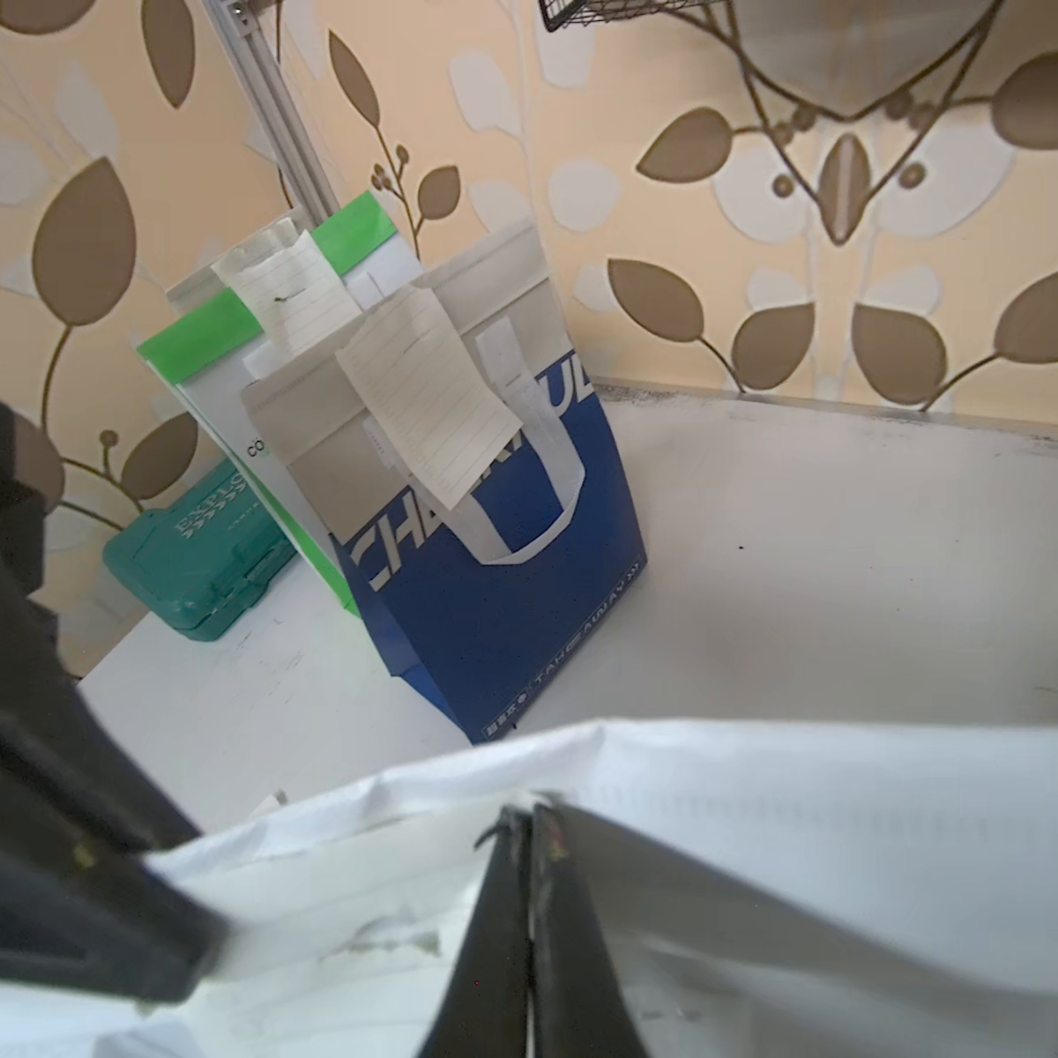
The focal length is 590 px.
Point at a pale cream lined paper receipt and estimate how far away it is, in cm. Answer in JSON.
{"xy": [447, 424], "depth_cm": 34.3}
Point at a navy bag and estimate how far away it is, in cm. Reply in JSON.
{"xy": [482, 585], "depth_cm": 37.7}
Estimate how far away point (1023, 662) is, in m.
0.358
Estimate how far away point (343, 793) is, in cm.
9.5
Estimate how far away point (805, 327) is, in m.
0.532
